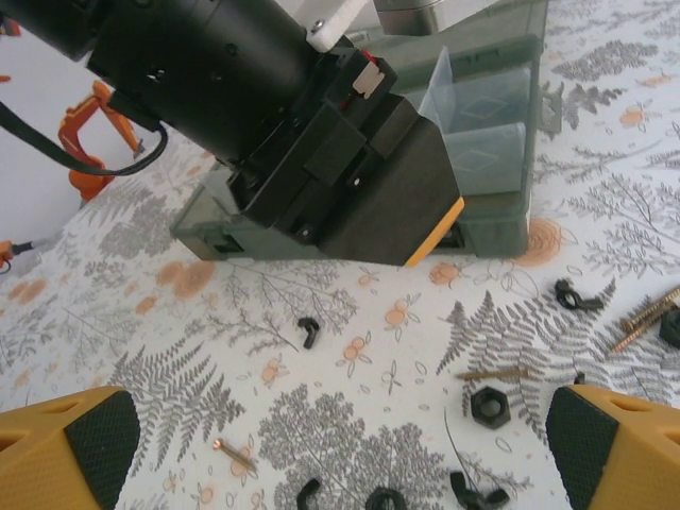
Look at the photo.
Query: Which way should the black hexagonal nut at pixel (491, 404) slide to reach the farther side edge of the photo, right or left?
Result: left
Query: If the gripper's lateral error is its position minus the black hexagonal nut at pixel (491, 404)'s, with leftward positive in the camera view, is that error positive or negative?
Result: positive
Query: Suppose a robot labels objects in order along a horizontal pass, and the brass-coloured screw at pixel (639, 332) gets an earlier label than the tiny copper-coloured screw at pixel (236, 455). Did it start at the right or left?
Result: right
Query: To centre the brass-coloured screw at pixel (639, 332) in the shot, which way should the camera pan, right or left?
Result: right
